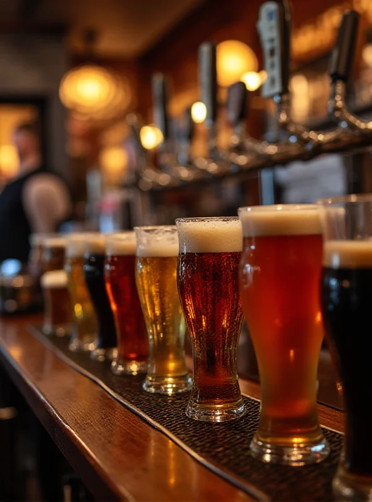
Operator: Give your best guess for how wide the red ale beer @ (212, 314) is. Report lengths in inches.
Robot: 2.4
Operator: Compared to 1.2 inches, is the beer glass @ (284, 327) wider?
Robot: Yes.
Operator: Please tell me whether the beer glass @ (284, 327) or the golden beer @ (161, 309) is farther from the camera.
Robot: golden beer
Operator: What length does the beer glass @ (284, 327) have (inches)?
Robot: 9.2
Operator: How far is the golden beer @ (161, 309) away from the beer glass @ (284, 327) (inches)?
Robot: 11.0
